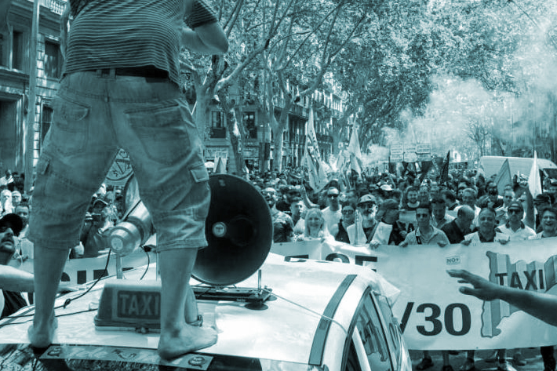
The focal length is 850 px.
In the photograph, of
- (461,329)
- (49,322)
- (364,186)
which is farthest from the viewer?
(364,186)

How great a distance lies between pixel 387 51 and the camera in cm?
3938

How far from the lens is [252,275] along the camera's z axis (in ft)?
12.0

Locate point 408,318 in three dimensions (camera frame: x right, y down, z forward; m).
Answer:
(1.21, 1.24, 8.06)

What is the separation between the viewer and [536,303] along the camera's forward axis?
3.43m

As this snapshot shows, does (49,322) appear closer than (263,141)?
Yes

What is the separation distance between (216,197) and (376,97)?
45463 millimetres

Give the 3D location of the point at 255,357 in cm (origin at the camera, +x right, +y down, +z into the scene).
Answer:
(-7, 53, 267)

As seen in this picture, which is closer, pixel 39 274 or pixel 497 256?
pixel 39 274

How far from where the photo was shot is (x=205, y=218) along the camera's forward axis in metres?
2.88

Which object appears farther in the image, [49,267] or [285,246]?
[285,246]

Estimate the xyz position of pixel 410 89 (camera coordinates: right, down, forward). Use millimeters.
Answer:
(7417, -5429, 47643)

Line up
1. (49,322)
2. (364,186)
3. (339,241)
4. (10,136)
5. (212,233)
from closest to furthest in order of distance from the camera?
(49,322) < (212,233) < (339,241) < (364,186) < (10,136)

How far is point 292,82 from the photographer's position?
40570 millimetres

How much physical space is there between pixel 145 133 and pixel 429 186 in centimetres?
1704

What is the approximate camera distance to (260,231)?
345 centimetres

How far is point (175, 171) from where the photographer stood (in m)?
2.82

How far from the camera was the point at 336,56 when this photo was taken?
38348 millimetres

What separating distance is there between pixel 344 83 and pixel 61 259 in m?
41.6

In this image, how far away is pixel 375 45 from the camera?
37.3 m

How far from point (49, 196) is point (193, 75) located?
987 inches

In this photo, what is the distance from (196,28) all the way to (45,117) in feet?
95.7

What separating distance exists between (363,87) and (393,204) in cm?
3494
